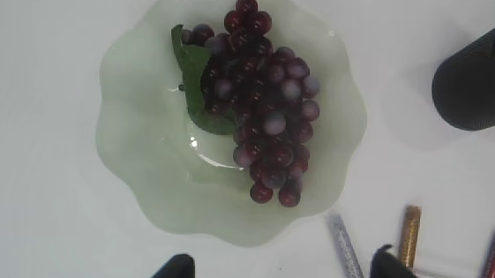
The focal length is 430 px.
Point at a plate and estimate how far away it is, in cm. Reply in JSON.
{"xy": [187, 184], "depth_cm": 38.5}
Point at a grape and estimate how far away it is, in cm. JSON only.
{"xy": [259, 192], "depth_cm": 33.9}
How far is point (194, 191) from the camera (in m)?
0.38
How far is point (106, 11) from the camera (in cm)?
40.5
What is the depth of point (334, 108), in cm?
36.9
